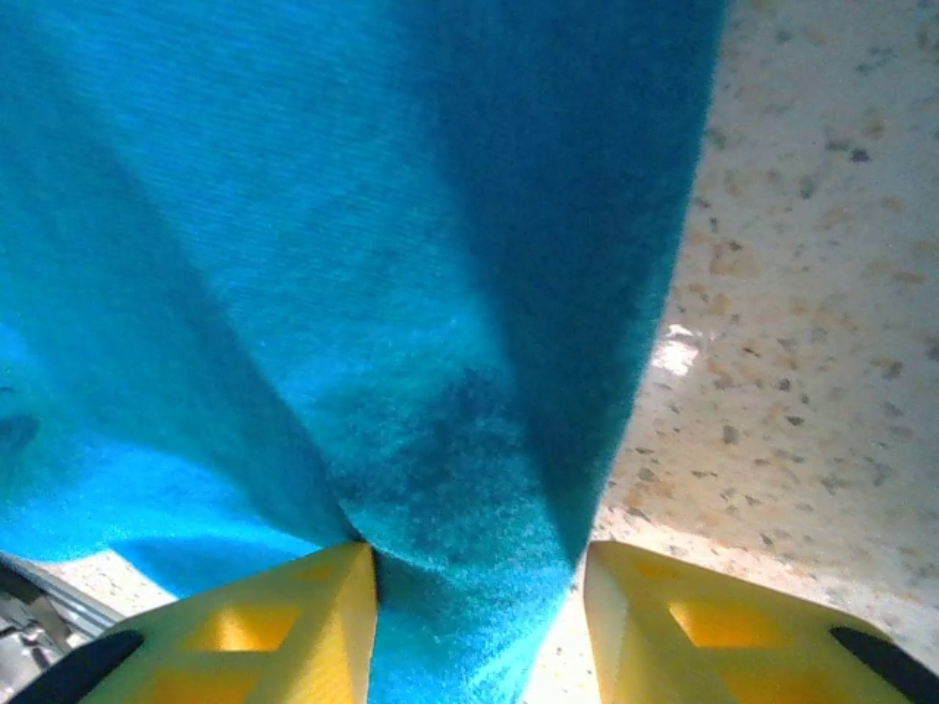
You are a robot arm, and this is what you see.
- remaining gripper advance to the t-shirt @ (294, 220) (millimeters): 12
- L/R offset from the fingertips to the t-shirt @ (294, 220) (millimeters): left by 26
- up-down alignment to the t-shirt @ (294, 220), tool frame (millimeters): up by 54
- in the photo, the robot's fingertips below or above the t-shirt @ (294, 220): below
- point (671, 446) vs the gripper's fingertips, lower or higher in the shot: higher
